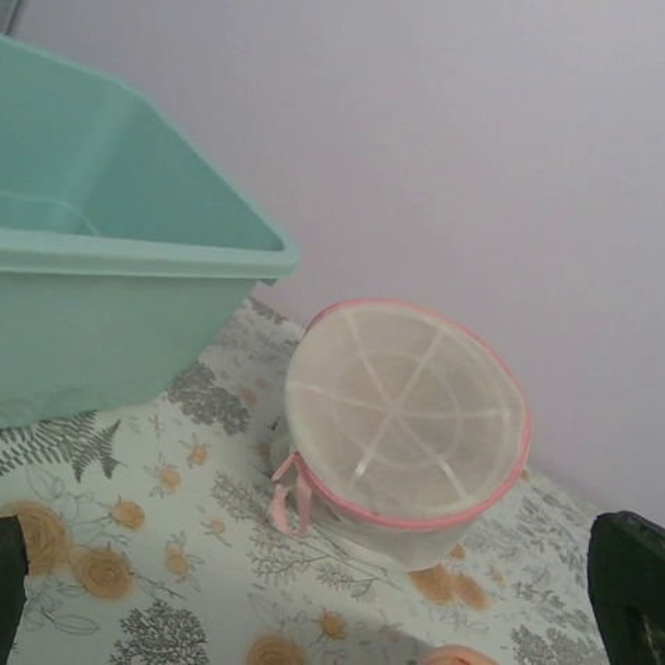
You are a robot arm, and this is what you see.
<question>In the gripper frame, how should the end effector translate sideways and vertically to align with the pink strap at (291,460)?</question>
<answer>5 millimeters left, 153 millimeters down</answer>
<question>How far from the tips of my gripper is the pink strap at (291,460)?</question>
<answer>271 millimeters</answer>
